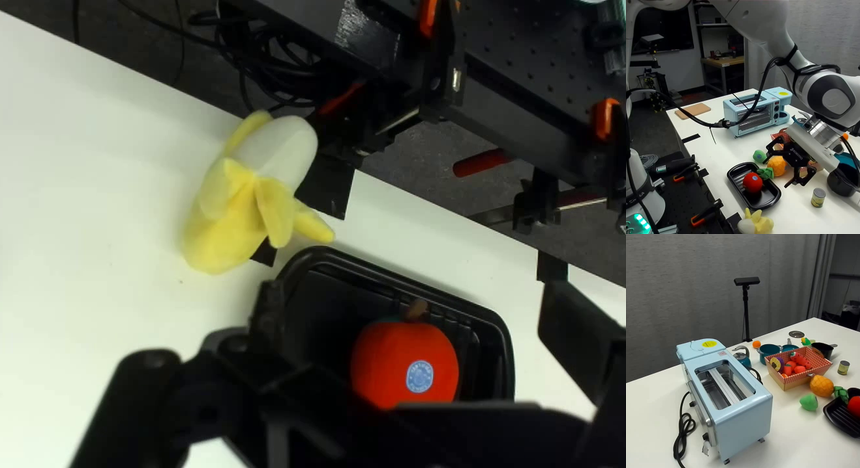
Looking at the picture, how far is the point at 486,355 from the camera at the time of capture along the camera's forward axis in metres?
0.436

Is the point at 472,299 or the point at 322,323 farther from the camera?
the point at 472,299

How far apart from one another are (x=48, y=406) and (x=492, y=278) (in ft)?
1.266

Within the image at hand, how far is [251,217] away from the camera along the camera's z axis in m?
0.280

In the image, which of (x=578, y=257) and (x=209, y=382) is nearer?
(x=209, y=382)

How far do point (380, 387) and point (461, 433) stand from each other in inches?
9.72

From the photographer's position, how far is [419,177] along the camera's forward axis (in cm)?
150.6

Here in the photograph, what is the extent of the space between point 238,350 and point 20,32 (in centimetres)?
30.2

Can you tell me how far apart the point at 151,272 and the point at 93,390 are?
81 mm

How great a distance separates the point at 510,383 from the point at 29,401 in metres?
0.372

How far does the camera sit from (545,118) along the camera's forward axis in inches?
16.29

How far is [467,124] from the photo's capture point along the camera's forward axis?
1.244 feet

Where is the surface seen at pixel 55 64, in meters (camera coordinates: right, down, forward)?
(-0.168, -0.111, 0.315)

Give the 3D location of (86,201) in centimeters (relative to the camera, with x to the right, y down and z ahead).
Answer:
(-14.8, -2.1, 31.3)

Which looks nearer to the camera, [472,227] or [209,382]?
[209,382]

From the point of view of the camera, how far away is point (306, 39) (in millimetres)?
317

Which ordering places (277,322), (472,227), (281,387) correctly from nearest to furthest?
(281,387), (277,322), (472,227)

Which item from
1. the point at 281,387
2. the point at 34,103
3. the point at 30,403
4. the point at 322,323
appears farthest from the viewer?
the point at 322,323

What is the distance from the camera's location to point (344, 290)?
1.260ft

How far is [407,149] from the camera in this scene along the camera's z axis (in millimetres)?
1478

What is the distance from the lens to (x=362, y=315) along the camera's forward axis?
38.9 centimetres

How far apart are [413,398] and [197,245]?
17.7 centimetres

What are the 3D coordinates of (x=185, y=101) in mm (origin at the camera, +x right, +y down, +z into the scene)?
(-93, -97, 350)
